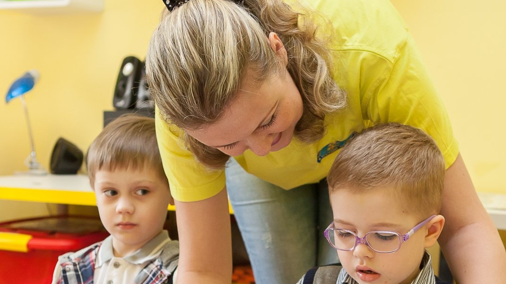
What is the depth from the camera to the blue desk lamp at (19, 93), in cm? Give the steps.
Opposite edges: (24, 72), (32, 173)
Real size parallel to the image plane ≈ 38.2 cm
Apparent size = √((32 − 24)² + (173 − 72)²) = 101 px
Focal length ≈ 620 px
Distance from the camera = focal length × real size / apparent size = 620 × 38.2 / 101 = 234.5 cm
